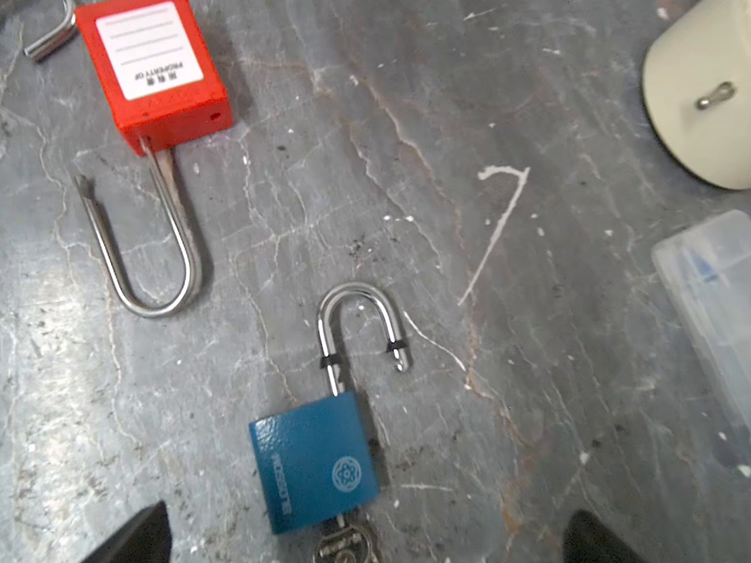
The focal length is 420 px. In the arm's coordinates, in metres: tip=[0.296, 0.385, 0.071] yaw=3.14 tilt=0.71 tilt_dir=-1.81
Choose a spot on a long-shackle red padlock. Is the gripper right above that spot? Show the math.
Long-shackle red padlock: pixel (152, 66)
Where the gripper would land: (334, 484)
Gap right in the image ≈ -0.066 m
Gap up in the image ≈ 0.133 m
Image right, in the arm's axes = (cos(yaw), sin(yaw)) = (cos(3.14), sin(3.14)) = (-1.000, 0.002)
Image up, in the arm's axes = (-sin(yaw), cos(yaw)) = (-0.002, -1.000)
Move = gap right × image right + gap up × image up = -0.066 × (-1.000, 0.002) + 0.133 × (-0.002, -1.000) = (0.066, -0.133) m
Goal = tip + move = (0.296, 0.385) + (0.066, -0.133) = (0.362, 0.252) m
Length of the move = √(0.066² + (-0.133)²) = 0.148 m
Lined up (within 0.02 m)? 0.148 ≥ 0.02, so no
